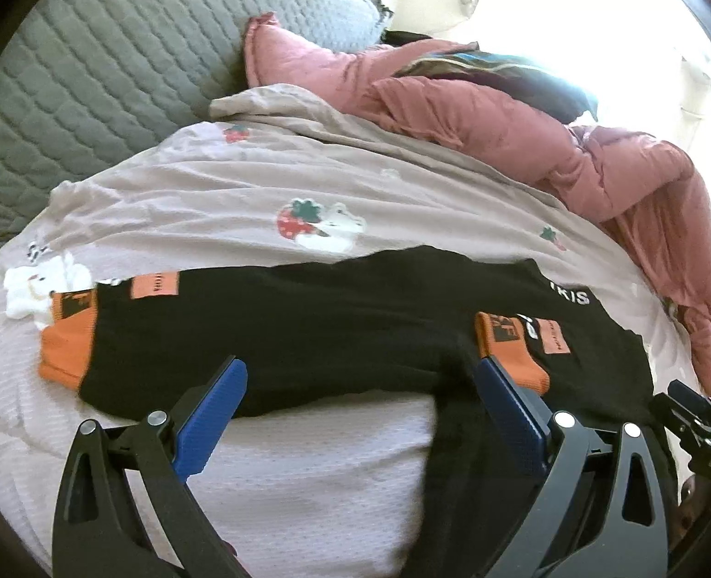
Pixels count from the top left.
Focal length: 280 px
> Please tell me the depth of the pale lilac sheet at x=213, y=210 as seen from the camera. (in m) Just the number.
0.263
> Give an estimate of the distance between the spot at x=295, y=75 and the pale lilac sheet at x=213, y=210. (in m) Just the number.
0.425
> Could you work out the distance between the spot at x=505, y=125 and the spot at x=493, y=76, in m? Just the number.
0.146
